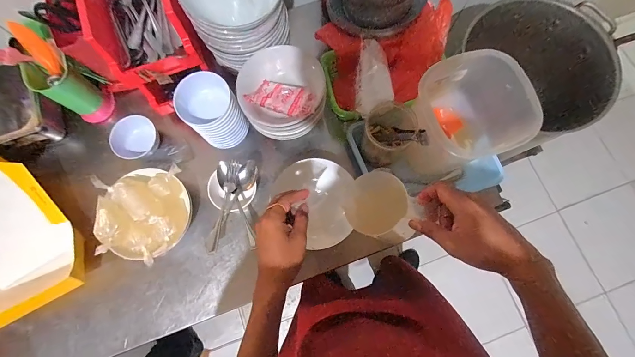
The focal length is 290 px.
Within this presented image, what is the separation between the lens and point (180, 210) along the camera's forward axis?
1.843ft

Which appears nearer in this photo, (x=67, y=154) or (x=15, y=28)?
(x=15, y=28)

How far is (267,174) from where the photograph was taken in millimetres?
625

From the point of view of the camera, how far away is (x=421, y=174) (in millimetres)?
622

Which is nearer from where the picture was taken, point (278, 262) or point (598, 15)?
point (278, 262)

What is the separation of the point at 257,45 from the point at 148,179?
0.329 meters

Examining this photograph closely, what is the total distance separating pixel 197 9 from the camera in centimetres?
51.3

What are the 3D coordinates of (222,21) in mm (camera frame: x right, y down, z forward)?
(-169, -279, 511)

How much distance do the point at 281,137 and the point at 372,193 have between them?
20.4 cm

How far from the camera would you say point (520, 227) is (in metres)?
1.724

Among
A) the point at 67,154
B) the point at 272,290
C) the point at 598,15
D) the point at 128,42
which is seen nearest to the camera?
the point at 272,290

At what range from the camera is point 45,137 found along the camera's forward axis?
0.590 metres

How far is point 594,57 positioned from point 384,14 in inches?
23.48

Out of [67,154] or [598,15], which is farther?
[598,15]

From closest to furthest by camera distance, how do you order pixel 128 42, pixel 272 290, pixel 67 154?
pixel 272 290
pixel 128 42
pixel 67 154

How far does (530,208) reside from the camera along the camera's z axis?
163.9 cm

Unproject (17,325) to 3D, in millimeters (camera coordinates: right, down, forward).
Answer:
(-566, 278, 539)

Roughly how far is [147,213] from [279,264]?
11.41 inches

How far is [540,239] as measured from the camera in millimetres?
1673

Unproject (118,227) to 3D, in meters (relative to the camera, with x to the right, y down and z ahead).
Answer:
(-0.362, 0.090, 0.523)

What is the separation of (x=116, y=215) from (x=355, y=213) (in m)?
0.433

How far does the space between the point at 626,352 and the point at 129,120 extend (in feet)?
7.225

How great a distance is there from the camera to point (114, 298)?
22.05 inches
